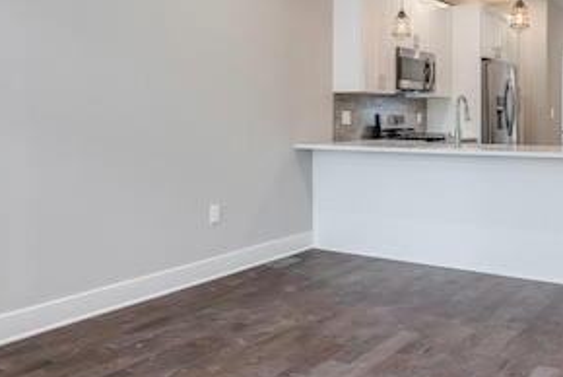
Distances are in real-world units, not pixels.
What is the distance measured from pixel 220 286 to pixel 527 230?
2.12 m

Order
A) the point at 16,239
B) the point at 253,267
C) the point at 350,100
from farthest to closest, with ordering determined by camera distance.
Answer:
the point at 350,100 > the point at 253,267 > the point at 16,239

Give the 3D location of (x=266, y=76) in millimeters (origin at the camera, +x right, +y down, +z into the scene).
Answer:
(-96, -871, 4709)

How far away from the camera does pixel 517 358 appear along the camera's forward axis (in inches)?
110

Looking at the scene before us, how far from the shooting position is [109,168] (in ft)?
12.3

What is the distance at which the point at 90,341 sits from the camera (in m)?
3.38

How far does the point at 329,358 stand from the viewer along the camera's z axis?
296 centimetres

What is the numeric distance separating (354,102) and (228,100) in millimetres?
1671

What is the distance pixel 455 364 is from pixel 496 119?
173 inches

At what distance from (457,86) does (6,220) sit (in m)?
4.80

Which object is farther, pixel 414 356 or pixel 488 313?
pixel 488 313

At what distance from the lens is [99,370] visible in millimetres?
3008

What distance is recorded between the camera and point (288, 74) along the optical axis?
4.90 meters

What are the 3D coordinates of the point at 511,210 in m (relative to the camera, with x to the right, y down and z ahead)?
(1.62, 0.16, 4.09)

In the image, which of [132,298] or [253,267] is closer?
[132,298]

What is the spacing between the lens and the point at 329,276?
172 inches

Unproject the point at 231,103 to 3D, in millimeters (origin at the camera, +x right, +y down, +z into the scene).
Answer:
(-336, -619, 4456)

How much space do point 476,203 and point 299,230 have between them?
61.0 inches

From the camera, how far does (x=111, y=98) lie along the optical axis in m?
3.72

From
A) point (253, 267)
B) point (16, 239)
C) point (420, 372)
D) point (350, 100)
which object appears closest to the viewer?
point (420, 372)

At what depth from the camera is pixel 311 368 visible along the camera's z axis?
9.40 ft

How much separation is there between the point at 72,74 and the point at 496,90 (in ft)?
15.3

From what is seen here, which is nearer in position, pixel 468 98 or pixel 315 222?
pixel 315 222
